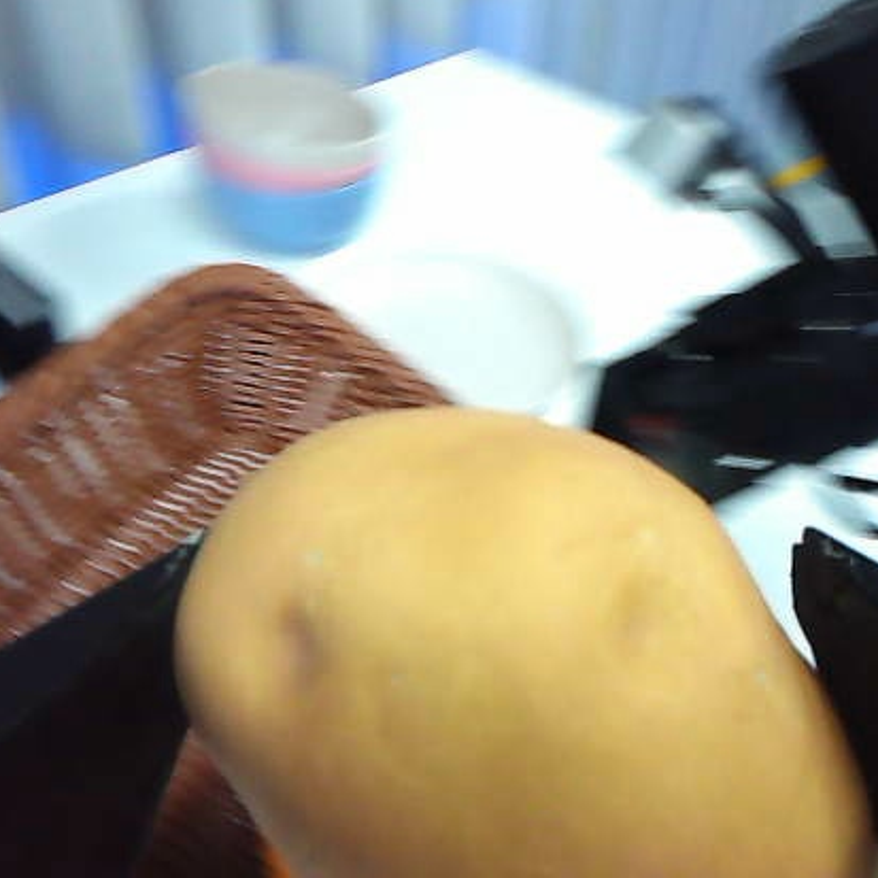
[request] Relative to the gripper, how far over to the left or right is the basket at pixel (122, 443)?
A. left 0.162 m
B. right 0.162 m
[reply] A
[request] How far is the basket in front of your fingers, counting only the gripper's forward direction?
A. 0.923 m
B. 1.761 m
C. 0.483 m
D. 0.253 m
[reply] D
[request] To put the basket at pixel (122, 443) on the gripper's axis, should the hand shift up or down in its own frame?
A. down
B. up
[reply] A
